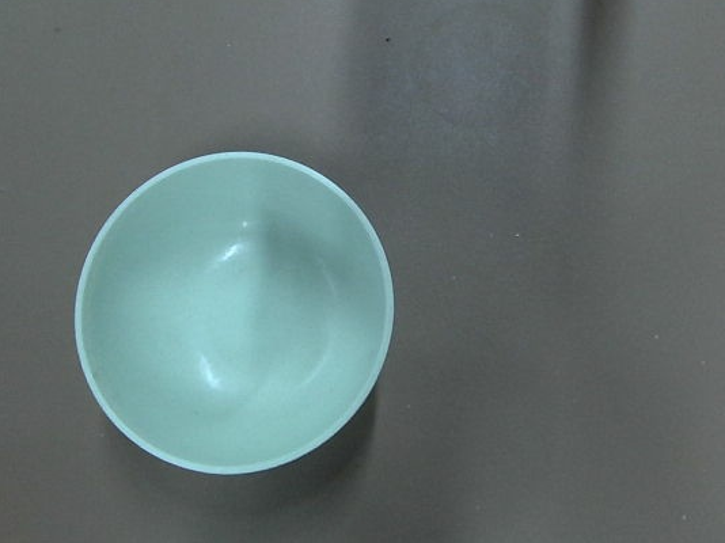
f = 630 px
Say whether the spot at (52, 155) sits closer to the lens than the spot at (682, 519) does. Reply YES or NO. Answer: NO
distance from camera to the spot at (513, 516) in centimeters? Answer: 29.1 cm
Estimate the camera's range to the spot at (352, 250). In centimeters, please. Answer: 28.2 cm
